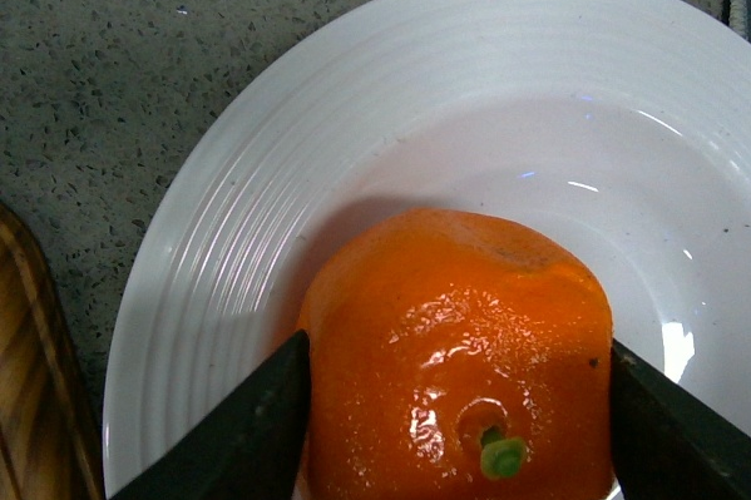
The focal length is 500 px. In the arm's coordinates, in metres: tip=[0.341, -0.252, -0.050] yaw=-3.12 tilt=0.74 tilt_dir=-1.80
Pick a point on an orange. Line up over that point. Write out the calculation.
Orange: pixel (460, 332)
Where the gripper would land: (451, 350)
Gap right in the picture ≈ -0.005 m
Gap up in the picture ≈ 0.002 m
Picture right, in the arm's axes = (cos(yaw), sin(yaw)) = (cos(-3.12), sin(-3.12)) = (-1.000, -0.022)
Picture up, in the arm's axes = (-sin(yaw), cos(yaw)) = (0.022, -1.000)
Move = gap right × picture right + gap up × picture up = -0.005 × (-1.000, -0.022) + 0.002 × (0.022, -1.000) = (0.005, -0.002) m
Goal = tip + move = (0.341, -0.252) + (0.005, -0.002) = (0.346, -0.254) m
Length of the move = √(0.005² + (-0.002)²) = 0.005 m
Lined up already (within 0.02 m)? 0.005 < 0.02, so yes
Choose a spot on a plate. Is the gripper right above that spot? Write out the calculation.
Plate: pixel (572, 104)
Where the gripper would land: (451, 350)
Gap right in the picture ≈ 0.040 m
Gap up in the picture ≈ 0.067 m
Picture right, in the arm's axes = (cos(yaw), sin(yaw)) = (cos(-3.12), sin(-3.12)) = (-1.000, -0.022)
Picture up, in the arm's axes = (-sin(yaw), cos(yaw)) = (0.022, -1.000)
Move = gap right × picture right + gap up × picture up = 0.040 × (-1.000, -0.022) + 0.067 × (0.022, -1.000) = (-0.039, -0.068) m
Goal = tip + move = (0.341, -0.252) + (-0.039, -0.068) = (0.302, -0.320) m
Length of the move = √((-0.039)² + (-0.068)²) = 0.078 m
Lined up (within 0.02 m)? 0.078 ≥ 0.02, so no
